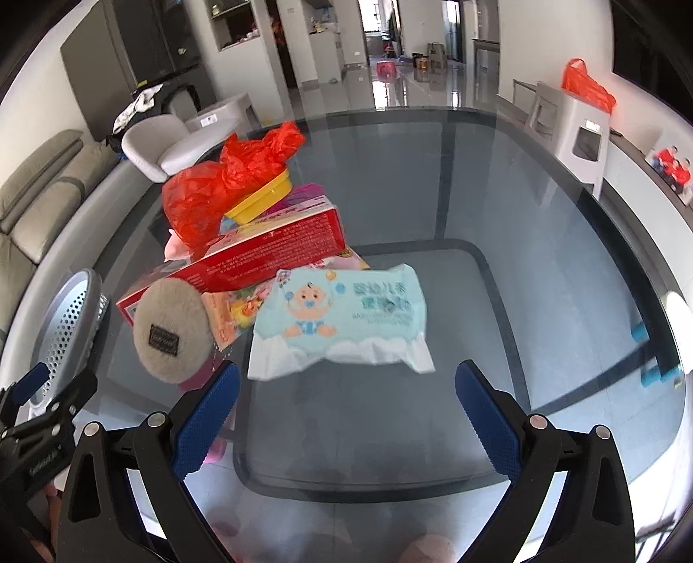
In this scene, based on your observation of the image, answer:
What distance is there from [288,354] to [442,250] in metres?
0.173

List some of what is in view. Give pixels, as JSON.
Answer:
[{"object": "glass table", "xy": [541, 260]}]

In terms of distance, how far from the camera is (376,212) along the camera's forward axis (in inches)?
11.02

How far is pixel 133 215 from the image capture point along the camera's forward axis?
707 millimetres

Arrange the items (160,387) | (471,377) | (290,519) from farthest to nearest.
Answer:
(160,387) > (290,519) > (471,377)

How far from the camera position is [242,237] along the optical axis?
0.599 feet

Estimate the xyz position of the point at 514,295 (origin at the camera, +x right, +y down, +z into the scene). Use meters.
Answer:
(0.145, -0.001, 0.199)

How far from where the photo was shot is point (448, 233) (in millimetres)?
249

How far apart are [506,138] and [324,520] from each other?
2.022 feet

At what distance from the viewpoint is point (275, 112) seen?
189.7cm

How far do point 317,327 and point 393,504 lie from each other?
126 mm

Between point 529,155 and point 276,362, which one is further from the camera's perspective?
point 529,155

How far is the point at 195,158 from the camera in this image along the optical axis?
2.034 ft

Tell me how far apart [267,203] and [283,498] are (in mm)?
229

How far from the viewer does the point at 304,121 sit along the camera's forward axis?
480mm

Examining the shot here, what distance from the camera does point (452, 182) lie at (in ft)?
0.990

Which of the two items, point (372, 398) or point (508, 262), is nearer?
point (372, 398)

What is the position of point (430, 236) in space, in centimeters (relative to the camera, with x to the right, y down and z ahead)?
(8.2, -5.8, 24.9)
